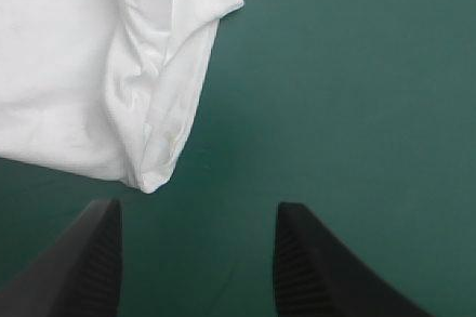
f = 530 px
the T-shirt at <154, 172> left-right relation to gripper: left
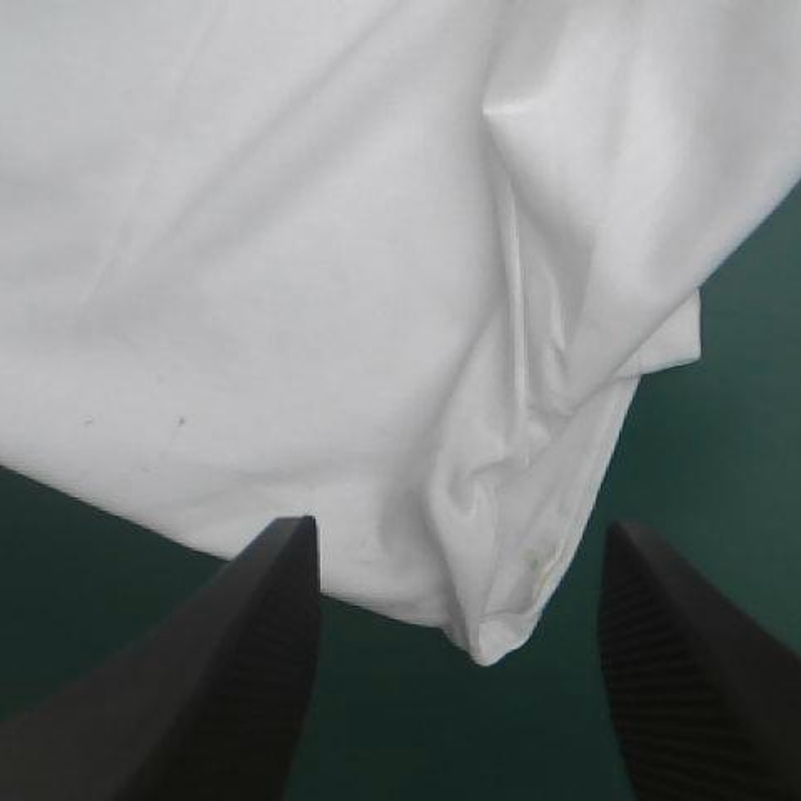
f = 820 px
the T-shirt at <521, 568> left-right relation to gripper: right
